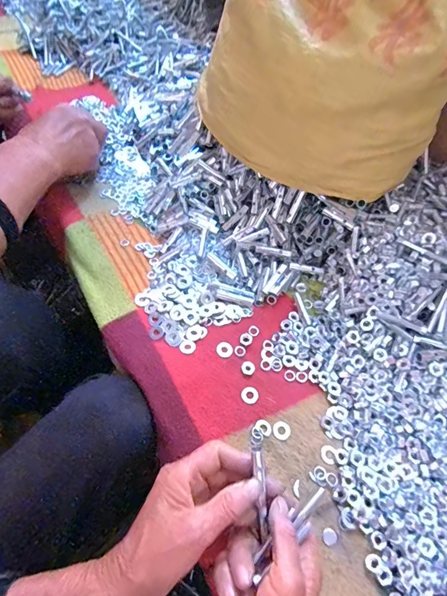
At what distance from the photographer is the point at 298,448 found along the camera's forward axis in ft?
1.171

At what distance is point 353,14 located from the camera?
33.6cm

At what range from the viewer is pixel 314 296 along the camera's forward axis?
444 millimetres

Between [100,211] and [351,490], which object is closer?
[351,490]

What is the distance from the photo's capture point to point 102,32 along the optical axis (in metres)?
0.697

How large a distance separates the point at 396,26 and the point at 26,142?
41.9 cm

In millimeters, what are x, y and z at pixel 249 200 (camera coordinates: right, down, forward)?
(34, -128, 483)

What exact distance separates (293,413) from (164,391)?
0.441 ft

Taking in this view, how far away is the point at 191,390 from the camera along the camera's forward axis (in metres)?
0.380

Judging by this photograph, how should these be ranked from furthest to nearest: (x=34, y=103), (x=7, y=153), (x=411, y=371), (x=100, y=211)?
(x=34, y=103)
(x=100, y=211)
(x=7, y=153)
(x=411, y=371)

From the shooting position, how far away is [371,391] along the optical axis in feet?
1.223

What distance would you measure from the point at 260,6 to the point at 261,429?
428 millimetres

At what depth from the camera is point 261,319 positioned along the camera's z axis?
428mm

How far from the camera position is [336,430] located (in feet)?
1.204

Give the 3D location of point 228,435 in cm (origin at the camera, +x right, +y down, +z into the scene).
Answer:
(0.5, 13.4, 35.9)

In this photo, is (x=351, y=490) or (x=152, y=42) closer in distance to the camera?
(x=351, y=490)

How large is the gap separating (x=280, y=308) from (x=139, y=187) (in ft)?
0.944

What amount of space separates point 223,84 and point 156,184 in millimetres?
171

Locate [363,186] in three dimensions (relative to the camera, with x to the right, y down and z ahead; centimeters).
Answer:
(16.2, -12.9, 42.7)

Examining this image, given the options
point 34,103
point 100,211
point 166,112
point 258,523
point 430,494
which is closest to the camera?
point 258,523

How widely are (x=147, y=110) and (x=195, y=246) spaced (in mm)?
287

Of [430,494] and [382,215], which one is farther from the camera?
[382,215]

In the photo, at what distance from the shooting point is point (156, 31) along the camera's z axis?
689mm
